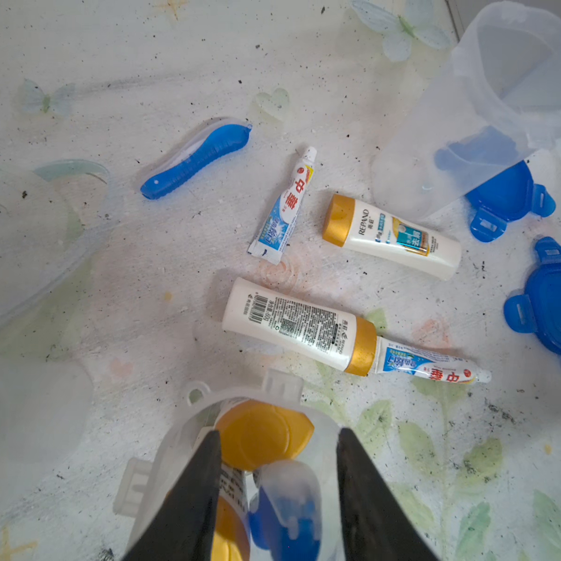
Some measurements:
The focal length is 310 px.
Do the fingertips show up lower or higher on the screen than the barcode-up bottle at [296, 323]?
lower

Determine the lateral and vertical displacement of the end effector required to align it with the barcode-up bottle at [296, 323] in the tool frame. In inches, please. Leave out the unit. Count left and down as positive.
-0.4, +1.8

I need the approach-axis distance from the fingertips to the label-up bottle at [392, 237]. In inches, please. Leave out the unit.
7.1

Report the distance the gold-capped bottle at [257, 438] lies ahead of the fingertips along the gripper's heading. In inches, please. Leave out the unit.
0.9

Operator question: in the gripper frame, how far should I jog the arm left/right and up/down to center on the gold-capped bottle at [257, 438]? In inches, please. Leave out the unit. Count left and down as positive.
+0.4, +1.0

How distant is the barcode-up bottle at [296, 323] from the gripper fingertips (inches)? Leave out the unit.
5.3

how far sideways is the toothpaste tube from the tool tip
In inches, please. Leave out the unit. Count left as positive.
-4.6

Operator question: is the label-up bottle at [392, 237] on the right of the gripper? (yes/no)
yes

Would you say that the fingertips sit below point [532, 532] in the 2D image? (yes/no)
no

